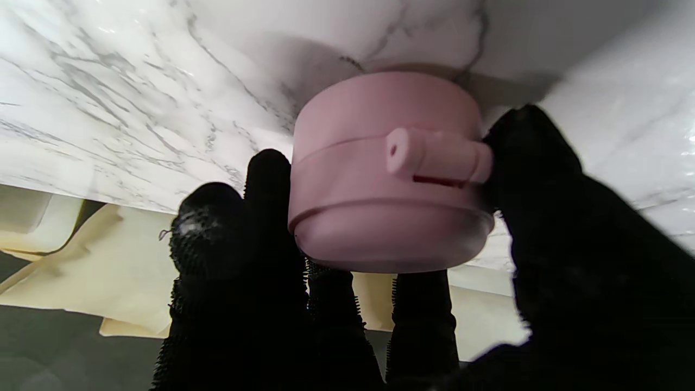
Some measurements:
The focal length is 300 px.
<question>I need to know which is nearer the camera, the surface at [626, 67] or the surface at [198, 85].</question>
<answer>surface at [626, 67]</answer>
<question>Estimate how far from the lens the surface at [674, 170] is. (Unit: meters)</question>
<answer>0.116</answer>
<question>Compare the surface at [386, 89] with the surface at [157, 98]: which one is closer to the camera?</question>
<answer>surface at [386, 89]</answer>
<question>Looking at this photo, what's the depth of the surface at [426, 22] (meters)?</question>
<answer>0.069</answer>
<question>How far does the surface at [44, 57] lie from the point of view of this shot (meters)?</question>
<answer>0.100</answer>
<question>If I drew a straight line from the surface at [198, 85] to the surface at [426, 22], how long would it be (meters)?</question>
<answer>0.079</answer>
